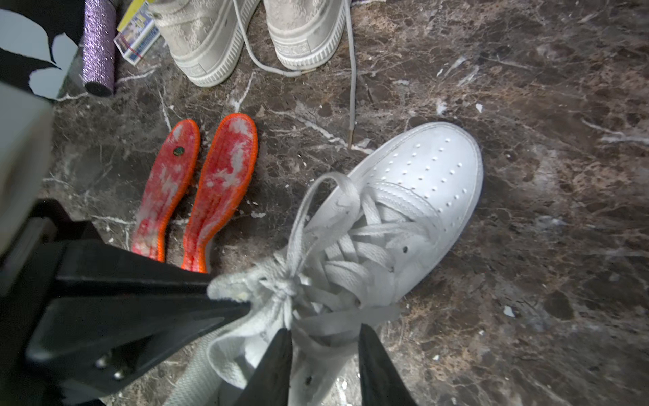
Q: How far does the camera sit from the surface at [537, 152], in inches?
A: It's about 7.1 inches away.
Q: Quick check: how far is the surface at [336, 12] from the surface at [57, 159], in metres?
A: My estimate is 0.533 metres.
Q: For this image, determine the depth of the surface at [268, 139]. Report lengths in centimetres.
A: Depth: 26.9 centimetres.
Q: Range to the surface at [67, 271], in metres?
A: It's about 0.094 metres away.
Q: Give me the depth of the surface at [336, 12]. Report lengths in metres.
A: Maybe 0.244 metres.
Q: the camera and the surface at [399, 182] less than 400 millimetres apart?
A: yes
